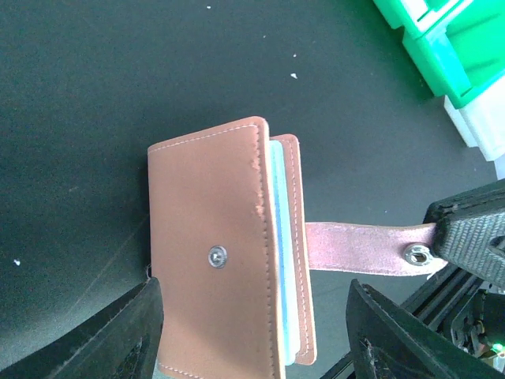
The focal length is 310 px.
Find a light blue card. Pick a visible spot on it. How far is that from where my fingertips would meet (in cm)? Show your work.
Where the fingertips would meet: pixel (255, 299), depth ≈ 9.6 cm
Light blue card: pixel (289, 343), depth ≈ 11.9 cm
Ahead = object depth − fingertip depth = 11.9 − 9.6 = 2.3 cm
Right of the fingertips ≈ 1.3 cm
Down from the fingertips ≈ 2.5 cm
Distance = √(ahead² + right² + down²) = √(2.3² + 1.3² + 2.5²) = 3.6 cm
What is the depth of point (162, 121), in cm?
17.0
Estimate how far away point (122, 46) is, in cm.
16.0
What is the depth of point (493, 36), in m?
0.400
